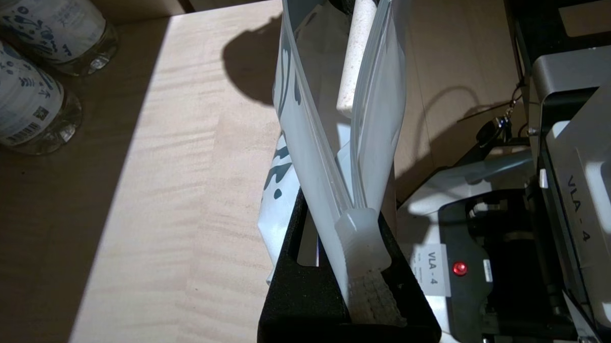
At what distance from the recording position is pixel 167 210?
9.25 inches

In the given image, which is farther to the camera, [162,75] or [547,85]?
[547,85]

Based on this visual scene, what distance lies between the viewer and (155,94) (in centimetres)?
28.8

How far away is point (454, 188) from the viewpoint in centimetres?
69.6

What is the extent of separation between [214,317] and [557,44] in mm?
450

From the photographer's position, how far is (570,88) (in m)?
0.34

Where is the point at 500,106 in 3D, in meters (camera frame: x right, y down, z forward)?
(0.611, -0.203, 1.034)

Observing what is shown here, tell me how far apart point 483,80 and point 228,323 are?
1153 millimetres

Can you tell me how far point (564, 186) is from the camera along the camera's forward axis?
0.32 metres

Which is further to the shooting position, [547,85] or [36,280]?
[547,85]

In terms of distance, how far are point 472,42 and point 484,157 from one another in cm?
60.7

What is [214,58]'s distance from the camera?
0.953ft

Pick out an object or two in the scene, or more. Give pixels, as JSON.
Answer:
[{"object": "toothbrush", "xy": [356, 67]}]

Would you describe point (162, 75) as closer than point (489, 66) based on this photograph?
Yes

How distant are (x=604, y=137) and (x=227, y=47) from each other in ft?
1.03

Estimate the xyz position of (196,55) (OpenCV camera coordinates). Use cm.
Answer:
(-9.8, -10.4, 29.7)

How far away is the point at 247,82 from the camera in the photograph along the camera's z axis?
0.27 metres

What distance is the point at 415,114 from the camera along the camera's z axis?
1073 millimetres
